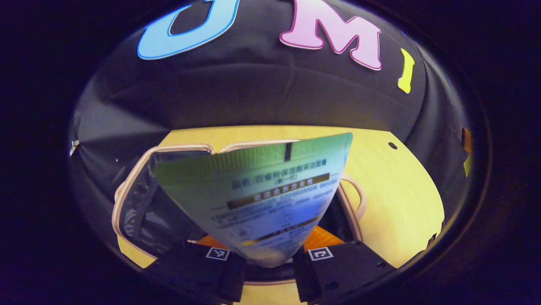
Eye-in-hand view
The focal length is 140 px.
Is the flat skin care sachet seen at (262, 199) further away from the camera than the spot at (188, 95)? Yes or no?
no
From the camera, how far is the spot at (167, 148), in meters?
Roughly 0.289 m from the viewpoint.
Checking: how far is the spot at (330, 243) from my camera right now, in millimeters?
Somewhere near 74 mm.
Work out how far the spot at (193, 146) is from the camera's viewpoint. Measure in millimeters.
The camera is 301 mm from the spot at (193, 146).
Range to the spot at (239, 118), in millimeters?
I'd say 431 mm.
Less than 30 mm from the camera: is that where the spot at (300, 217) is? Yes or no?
no
